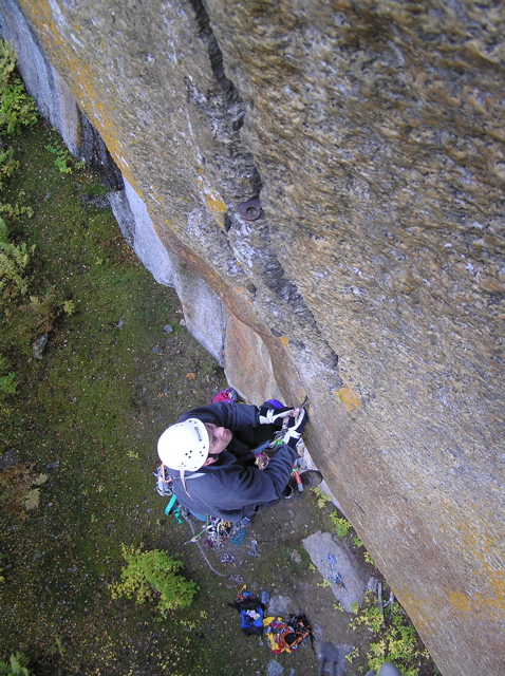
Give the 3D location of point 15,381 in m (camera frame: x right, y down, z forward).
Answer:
(-4.10, 0.76, 8.40)

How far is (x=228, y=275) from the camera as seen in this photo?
12.5 feet

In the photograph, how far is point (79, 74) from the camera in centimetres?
333

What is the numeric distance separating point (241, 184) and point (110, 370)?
6355 mm

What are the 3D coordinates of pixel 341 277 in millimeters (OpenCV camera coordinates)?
(514, -350, 2797)

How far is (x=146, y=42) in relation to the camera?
2.52 metres

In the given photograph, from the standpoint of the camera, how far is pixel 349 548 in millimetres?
7012

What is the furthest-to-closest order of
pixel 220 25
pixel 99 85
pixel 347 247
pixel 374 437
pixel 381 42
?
pixel 374 437 > pixel 99 85 > pixel 347 247 > pixel 220 25 > pixel 381 42

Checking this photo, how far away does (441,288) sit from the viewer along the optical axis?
2232 mm

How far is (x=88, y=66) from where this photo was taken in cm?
315

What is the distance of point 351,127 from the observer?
1.93m

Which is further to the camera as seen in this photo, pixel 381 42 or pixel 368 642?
pixel 368 642

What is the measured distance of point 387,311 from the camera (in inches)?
107

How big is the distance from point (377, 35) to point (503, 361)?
1.49 m

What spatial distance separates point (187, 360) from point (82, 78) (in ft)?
18.2

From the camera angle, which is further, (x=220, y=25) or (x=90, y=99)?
(x=90, y=99)

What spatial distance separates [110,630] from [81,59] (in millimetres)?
6855

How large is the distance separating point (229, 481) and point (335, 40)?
345 cm

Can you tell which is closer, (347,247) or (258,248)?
(347,247)

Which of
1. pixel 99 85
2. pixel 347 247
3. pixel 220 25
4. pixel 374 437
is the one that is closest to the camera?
pixel 220 25

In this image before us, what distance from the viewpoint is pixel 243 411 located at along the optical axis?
5289 mm

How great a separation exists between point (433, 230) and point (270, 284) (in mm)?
1521

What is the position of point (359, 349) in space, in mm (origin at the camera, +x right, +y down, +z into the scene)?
(714, 74, 3232)
